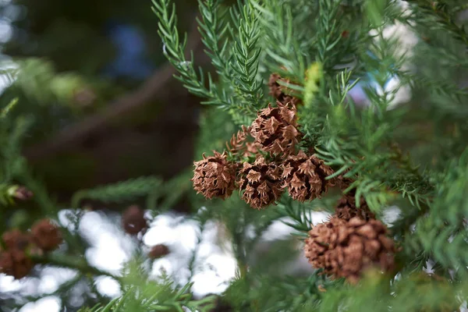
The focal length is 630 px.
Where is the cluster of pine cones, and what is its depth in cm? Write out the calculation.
Pixel: (301, 183)
Endpoints: (235, 135), (387, 271)
Apparent span = sqrt((387 - 235)^2 + (271 - 135)^2) = 204 px
Actual span ≈ 7.5 cm
Depth = focal length * actual span / apparent span = 630 * 7.5 / 204 = 23.2 cm
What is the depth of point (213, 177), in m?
0.240
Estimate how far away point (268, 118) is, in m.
0.234
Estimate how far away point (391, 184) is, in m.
0.235
